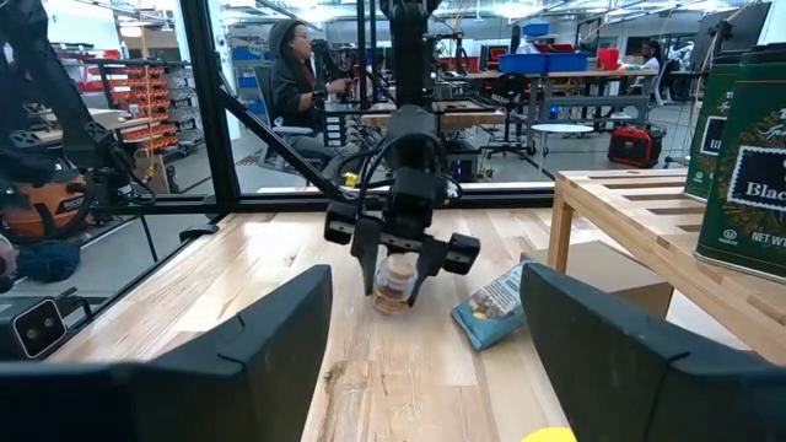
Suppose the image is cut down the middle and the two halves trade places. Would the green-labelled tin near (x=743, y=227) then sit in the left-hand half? Yes
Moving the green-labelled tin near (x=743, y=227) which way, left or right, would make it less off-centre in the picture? Left
